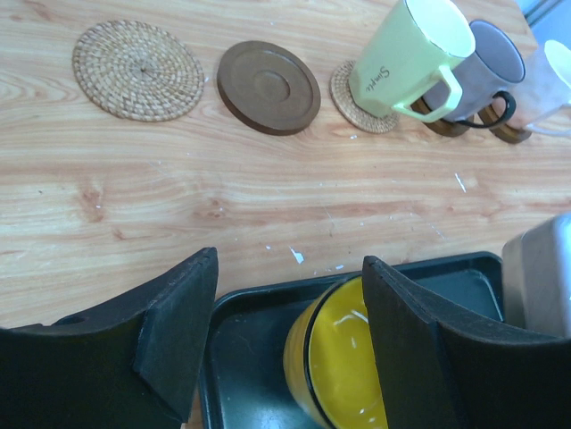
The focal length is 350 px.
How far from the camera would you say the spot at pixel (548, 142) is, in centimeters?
56.0cm from the camera.

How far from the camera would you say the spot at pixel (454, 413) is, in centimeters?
6.7cm from the camera.

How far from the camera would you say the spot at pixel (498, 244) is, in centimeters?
42.1cm from the camera.

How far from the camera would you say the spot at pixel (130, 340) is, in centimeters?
7.0cm from the camera.

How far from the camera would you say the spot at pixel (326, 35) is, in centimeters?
43.2cm from the camera.

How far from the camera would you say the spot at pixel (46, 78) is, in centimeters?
27.5cm from the camera.

